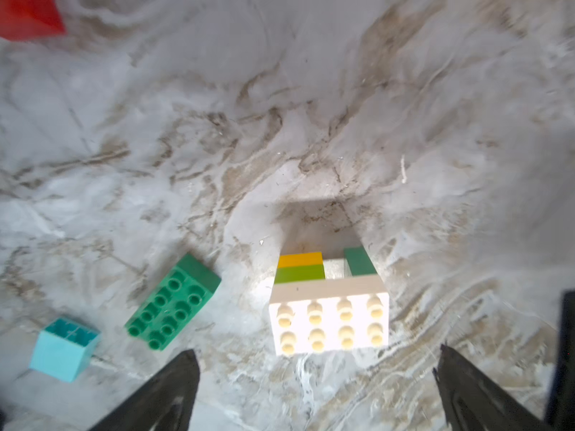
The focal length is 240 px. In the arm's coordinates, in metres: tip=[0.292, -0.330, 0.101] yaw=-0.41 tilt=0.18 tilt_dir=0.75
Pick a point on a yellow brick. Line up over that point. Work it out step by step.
Yellow brick: pixel (305, 259)
Where the gripper would land: (313, 309)
Gap right in the image: about -0.002 m
Gap up in the image: about 0.005 m
Image right, in the arm's axes = (cos(yaw), sin(yaw)) = (cos(-0.41), sin(-0.41)) = (0.917, -0.399)
Image up, in the arm's axes = (-sin(yaw), cos(yaw)) = (0.399, 0.917)
Move = gap right * image right + gap up * image up = -0.002 * (0.917, -0.399) + 0.005 * (0.399, 0.917) = (0.000, 0.005) m
New position = tip + move = (0.292, -0.330) + (0.000, 0.005) = (0.292, -0.325) m
Distance to move = sqrt(0.000^2 + 0.005^2) = 0.005 m
Already lined up (within 0.02 m)? 0.005 < 0.02, so yes
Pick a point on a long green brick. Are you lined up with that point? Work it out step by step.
Long green brick: pixel (185, 289)
Where the gripper would land: (313, 309)
Gap right in the image: about -0.083 m
Gap up in the image: about -0.012 m, after correcting for the viewing angle (in raw pixels, the point is above the landing spot)
Image right, in the arm's axes = (cos(yaw), sin(yaw)) = (cos(-0.41), sin(-0.41)) = (0.917, -0.399)
Image up, in the arm's axes = (-sin(yaw), cos(yaw)) = (0.399, 0.917)
Move = gap right * image right + gap up * image up = -0.083 * (0.917, -0.399) + (-0.012) * (0.399, 0.917) = (-0.081, 0.022) m
New position = tip + move = (0.292, -0.330) + (-0.081, 0.022) = (0.211, -0.308) m
Distance to move = sqrt((-0.081)^2 + 0.022^2) = 0.084 m
Lined up (within 0.02 m)? 0.084 >= 0.02, so no
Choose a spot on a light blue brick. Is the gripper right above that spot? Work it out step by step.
Light blue brick: pixel (66, 343)
Where the gripper would land: (313, 309)
Gap right in the image: about -0.180 m
Gap up in the image: about -0.055 m
Image right, in the arm's axes = (cos(yaw), sin(yaw)) = (cos(-0.41), sin(-0.41)) = (0.917, -0.399)
Image up, in the arm's axes = (-sin(yaw), cos(yaw)) = (0.399, 0.917)
Move = gap right * image right + gap up * image up = -0.180 * (0.917, -0.399) + (-0.055) * (0.399, 0.917) = (-0.187, 0.021) m
New position = tip + move = (0.292, -0.330) + (-0.187, 0.021) = (0.105, -0.309) m
Distance to move = sqrt((-0.187)^2 + 0.021^2) = 0.188 m
Lined up (within 0.02 m)? 0.188 >= 0.02, so no
